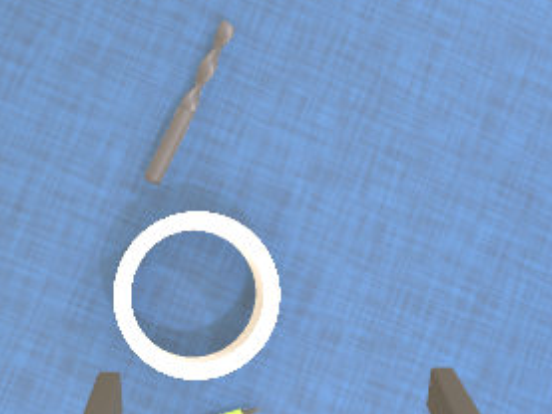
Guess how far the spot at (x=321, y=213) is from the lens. Approx. 43.5 cm
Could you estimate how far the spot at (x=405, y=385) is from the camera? Approx. 43.7 cm
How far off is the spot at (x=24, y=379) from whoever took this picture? Approx. 38.7 cm
